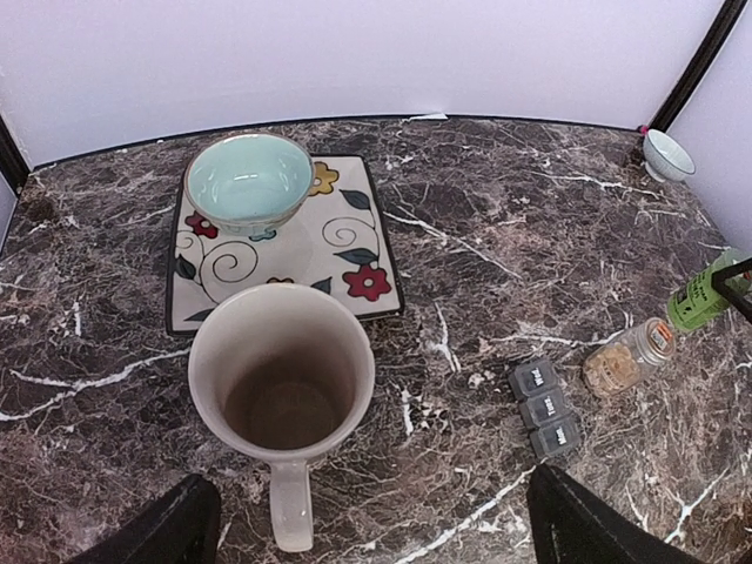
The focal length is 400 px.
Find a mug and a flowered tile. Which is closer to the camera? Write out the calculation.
Mug: at (283, 373), depth ≈ 29.1 cm
Flowered tile: at (333, 249), depth ≈ 38.7 cm
Depths: 29.1 < 38.7
Closer to the camera: mug
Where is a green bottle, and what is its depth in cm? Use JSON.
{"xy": [696, 304], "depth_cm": 32.5}
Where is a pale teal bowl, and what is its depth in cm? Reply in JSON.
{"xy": [247, 182], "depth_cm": 37.6}
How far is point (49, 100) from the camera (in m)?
0.372
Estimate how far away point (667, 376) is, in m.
0.367
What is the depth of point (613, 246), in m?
0.461
